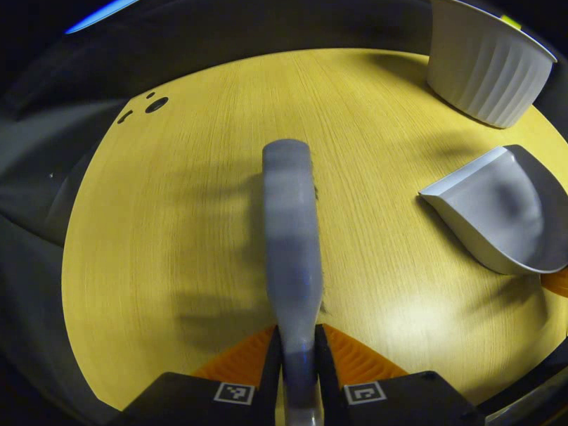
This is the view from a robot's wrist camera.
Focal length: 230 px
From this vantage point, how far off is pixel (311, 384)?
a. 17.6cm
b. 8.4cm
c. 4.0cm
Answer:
b. 8.4cm
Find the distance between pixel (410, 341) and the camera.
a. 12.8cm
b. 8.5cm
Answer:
a. 12.8cm
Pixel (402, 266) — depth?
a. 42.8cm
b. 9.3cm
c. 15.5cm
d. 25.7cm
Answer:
c. 15.5cm
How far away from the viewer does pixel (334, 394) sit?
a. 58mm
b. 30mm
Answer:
a. 58mm
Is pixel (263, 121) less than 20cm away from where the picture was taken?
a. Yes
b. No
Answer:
b. No
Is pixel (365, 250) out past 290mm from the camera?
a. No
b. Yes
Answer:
a. No
